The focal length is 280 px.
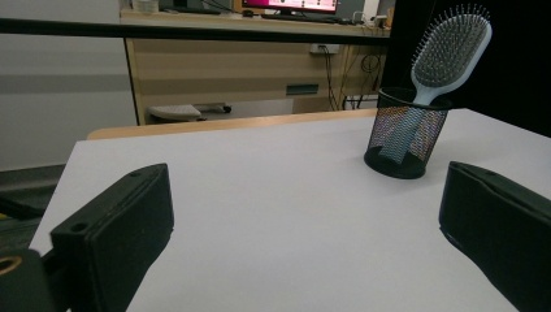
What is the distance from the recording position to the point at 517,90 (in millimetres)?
1014

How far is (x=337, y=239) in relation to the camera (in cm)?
25.6

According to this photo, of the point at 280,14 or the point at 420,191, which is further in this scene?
the point at 280,14

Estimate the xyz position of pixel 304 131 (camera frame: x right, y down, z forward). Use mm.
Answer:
(48, -41, 479)

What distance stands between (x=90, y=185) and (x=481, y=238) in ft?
1.115

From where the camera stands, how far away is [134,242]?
2.74 inches

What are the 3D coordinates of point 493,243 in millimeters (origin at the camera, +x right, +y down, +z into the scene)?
(57, 23, 74)

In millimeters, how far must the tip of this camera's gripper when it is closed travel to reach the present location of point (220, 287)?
136

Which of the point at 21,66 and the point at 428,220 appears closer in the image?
the point at 428,220

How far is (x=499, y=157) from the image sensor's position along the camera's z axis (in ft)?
1.458

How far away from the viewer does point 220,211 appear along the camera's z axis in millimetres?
280

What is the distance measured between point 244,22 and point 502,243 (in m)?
1.466

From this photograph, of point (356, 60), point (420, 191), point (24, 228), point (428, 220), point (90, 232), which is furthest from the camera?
point (356, 60)

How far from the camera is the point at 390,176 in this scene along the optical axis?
14.41 inches

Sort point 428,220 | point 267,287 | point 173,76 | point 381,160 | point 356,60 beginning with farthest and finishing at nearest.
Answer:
point 356,60, point 173,76, point 381,160, point 428,220, point 267,287

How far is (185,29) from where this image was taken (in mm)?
1026

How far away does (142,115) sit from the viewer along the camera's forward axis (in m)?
1.369

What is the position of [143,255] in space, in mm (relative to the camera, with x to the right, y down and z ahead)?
(-35, 26, 74)

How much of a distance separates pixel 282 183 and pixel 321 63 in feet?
4.712

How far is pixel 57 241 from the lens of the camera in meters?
0.055

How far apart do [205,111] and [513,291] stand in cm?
226.8

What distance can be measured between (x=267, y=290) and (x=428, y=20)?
60.32 inches

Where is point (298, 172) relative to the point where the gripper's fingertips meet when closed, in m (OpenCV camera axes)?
(0.018, 0.013, 0.245)

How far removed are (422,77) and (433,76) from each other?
12mm

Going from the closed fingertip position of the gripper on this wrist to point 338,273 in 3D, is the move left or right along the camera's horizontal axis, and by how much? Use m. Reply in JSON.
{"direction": "right", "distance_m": 0.040}

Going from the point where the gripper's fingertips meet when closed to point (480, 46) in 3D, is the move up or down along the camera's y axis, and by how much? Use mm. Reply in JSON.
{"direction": "up", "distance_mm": 143}

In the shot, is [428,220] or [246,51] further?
[246,51]
